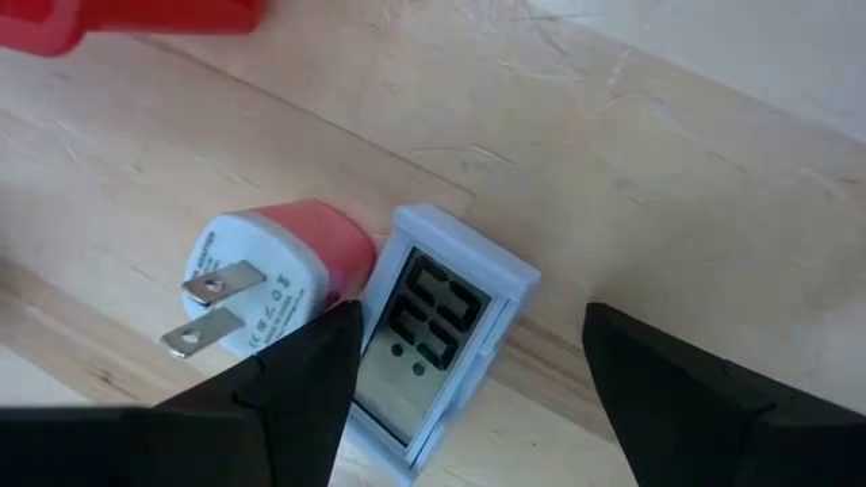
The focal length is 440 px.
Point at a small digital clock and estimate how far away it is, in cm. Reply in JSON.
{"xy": [452, 284], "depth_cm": 9.9}
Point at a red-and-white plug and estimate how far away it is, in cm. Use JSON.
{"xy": [284, 256], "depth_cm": 8.7}
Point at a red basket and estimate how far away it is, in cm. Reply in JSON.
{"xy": [46, 26], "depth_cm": 7.1}
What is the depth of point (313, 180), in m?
0.113
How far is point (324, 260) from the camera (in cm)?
9.2
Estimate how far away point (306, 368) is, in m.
0.072
